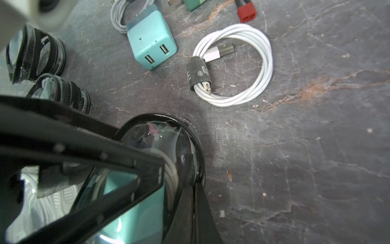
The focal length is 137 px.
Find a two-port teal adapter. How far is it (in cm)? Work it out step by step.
Position in the image: (147, 35)
Endpoints: (131, 48), (168, 27)
Size in pixels = sqrt((168 - 131)^2 + (48 - 27)^2) = 43 px
Actual size: about 4.1 cm
Depth = focal length * actual size / size in pixels = 137 * 4.1 / 43 = 13.1 cm
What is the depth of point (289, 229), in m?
0.08
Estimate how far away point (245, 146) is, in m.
0.10
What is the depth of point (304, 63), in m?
0.10
